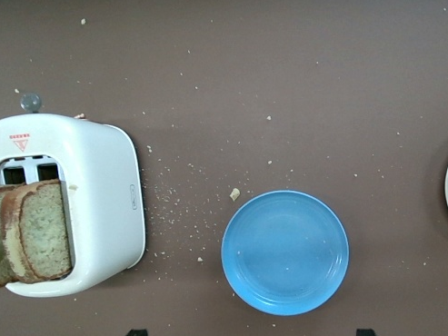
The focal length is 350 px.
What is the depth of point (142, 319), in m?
0.588
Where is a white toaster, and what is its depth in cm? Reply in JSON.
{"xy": [31, 147], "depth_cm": 40.7}
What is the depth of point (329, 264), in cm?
55.7
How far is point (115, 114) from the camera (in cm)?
56.1
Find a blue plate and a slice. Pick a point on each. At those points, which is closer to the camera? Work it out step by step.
Blue plate: at (285, 249), depth: about 56.4 cm
Slice: at (34, 238), depth: about 36.8 cm
Depths: 36.8 < 56.4
Closer to the camera: slice
